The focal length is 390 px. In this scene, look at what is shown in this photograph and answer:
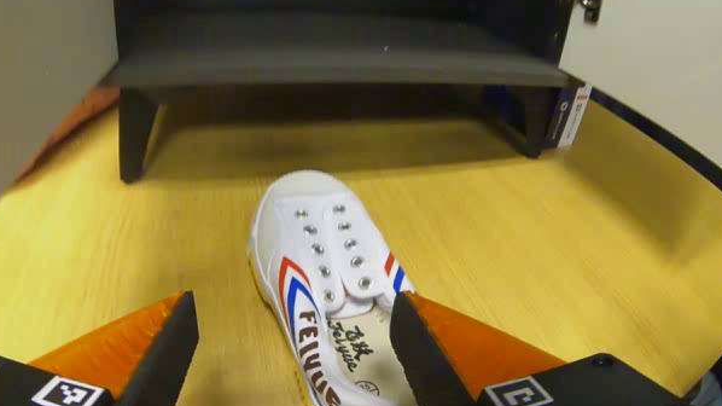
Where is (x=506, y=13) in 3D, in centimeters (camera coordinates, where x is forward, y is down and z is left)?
(42.9, -26.7, -20.5)

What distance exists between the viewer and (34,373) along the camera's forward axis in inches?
2.55

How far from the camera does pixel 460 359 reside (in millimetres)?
110

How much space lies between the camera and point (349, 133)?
1.478 ft

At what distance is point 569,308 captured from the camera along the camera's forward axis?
0.296 meters

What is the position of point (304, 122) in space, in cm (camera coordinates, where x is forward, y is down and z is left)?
(45.5, -11.0, 6.7)

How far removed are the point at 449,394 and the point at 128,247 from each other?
26.5cm

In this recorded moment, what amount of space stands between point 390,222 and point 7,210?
14.09 inches

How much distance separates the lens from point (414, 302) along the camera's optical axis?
15.1 centimetres

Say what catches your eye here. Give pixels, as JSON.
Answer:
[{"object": "wooden floor", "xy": [547, 230]}]

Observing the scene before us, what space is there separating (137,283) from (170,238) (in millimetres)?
53

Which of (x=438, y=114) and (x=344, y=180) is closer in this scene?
(x=344, y=180)

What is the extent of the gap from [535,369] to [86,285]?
0.281 metres

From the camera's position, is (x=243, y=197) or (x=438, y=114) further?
(x=438, y=114)

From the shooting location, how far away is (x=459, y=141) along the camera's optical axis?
0.470 metres

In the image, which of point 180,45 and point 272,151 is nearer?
point 180,45

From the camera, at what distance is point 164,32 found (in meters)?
0.318

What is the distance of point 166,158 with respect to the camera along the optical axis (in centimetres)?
35.0
